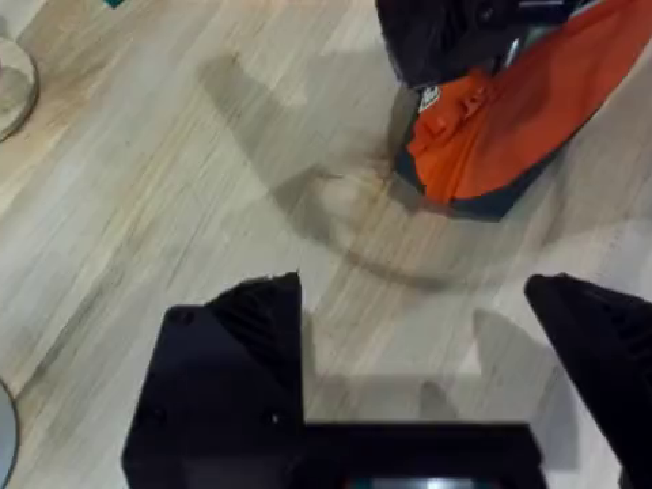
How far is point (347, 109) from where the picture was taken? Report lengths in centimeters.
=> 34.7
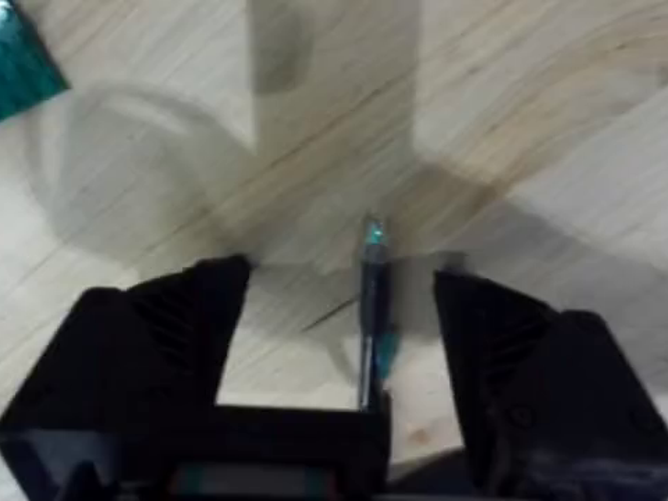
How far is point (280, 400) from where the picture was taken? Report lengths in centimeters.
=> 23.8
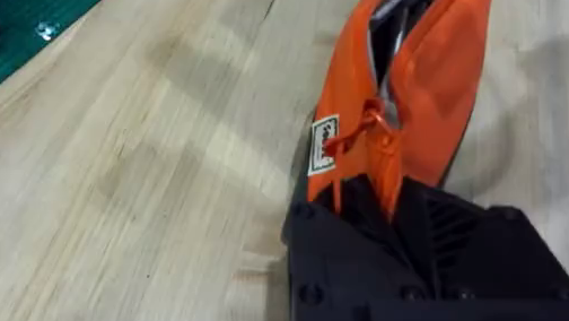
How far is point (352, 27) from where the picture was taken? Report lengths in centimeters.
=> 20.8
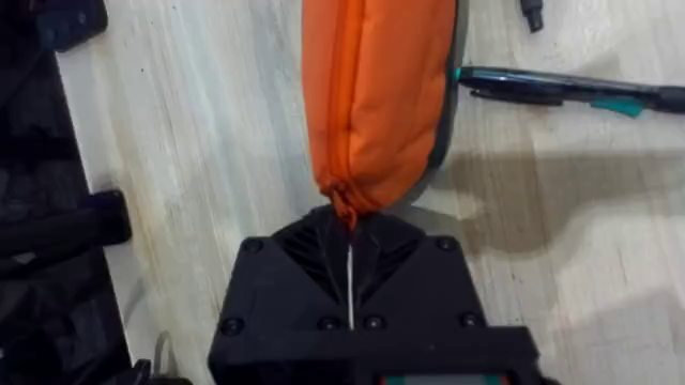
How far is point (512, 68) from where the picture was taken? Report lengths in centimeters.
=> 21.3
